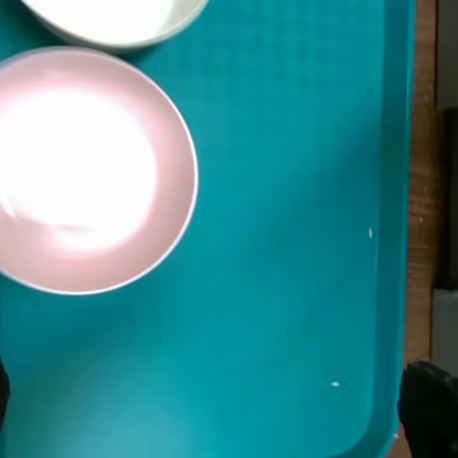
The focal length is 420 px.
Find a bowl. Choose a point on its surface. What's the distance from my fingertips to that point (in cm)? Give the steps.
Where the fingertips would meet: pixel (201, 376), depth ≈ 9.5 cm
Bowl: pixel (69, 166), depth ≈ 23.6 cm
Ahead = object depth − fingertip depth = 23.6 − 9.5 = 14.1 cm
Right of the fingertips ≈ -7.7 cm
Down from the fingertips ≈ -7.1 cm
Straight-line distance = √(ahead² + right² + down²) = √(14.1² + (-7.7)² + (-7.1)²) = 17.6 cm
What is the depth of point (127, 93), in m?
0.218
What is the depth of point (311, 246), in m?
0.307
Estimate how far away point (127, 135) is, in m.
0.238
